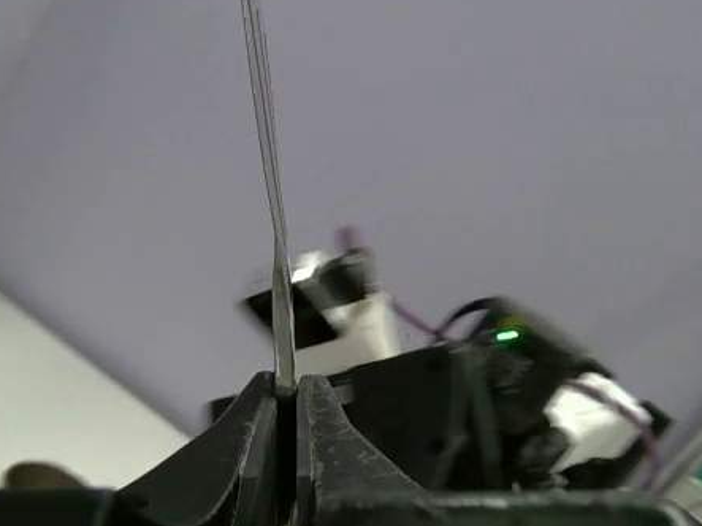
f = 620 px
[request] please estimate depth for point (669, 298)
[cm] Roughly is fine. Spell it out.
[reply] eighty-one centimetres
[request] Let me check the distance from point (19, 162) to point (669, 298). [cm] Roughly is fine. Spell it out.
[reply] ninety centimetres
[request] How far away from the viewer does point (51, 498) sit in cm? Roughly is fine. Spell it out.
[reply] three centimetres
[request] Say the depth of point (19, 162). [cm] Roughly is fine. Spell it out.
[reply] eighty-six centimetres
[request] How far is point (236, 350) from me, looking through this camera in cm? Roughly is fine. Spell it out.
[reply] eighty-six centimetres
[request] Is distance camera to point (325, 194) smaller than 36 centimetres? Reply YES or NO.
[reply] NO
[request] How far is point (51, 498) located from point (325, 194) in cm? Roughly is fine. Spell it out.
[reply] eighty-one centimetres
